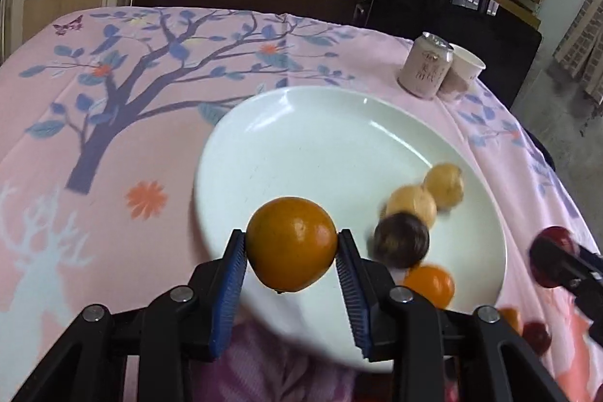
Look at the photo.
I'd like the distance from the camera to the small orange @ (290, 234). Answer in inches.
About 4.1 in.
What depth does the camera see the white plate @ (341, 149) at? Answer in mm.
About 277 mm.
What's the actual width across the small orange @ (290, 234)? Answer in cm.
About 3.5 cm.
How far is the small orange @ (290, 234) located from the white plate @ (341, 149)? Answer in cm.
About 18.3 cm.
